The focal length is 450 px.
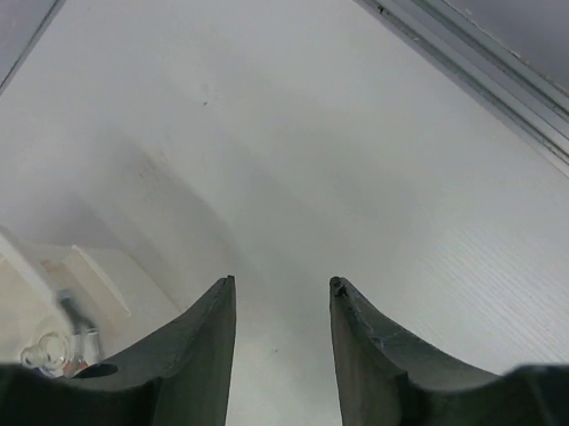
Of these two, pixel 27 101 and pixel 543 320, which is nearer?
pixel 543 320

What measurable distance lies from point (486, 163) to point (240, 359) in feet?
1.040

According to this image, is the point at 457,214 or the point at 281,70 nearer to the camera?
the point at 457,214

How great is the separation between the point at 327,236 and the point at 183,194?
17.4 centimetres

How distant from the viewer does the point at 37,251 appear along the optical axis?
1.253 feet

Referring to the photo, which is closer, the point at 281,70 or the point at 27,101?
the point at 281,70

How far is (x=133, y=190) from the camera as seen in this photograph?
526 millimetres

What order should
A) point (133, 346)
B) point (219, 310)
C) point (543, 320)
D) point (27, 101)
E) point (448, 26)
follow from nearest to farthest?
point (133, 346), point (219, 310), point (543, 320), point (448, 26), point (27, 101)

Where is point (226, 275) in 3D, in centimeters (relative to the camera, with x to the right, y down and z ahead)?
(-6.3, 6.8, 48.4)

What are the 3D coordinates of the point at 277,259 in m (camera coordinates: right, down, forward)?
(-0.007, 0.049, 0.467)

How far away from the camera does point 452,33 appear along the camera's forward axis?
17.32 inches

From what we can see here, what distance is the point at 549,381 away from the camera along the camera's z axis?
0.033m

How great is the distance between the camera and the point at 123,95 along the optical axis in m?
0.538

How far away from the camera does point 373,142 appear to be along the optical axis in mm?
443

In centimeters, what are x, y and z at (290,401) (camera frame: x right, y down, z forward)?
(0.6, 19.8, 45.5)

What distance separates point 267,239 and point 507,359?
0.257m

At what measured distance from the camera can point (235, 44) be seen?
0.496 metres

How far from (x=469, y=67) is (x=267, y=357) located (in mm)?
352

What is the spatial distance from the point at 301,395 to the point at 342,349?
14.60 inches

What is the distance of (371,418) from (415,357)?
0.046 ft

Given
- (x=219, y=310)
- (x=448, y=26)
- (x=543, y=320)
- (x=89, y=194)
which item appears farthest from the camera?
(x=89, y=194)

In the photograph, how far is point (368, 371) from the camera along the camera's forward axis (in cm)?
8.0

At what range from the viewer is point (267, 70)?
0.482 m
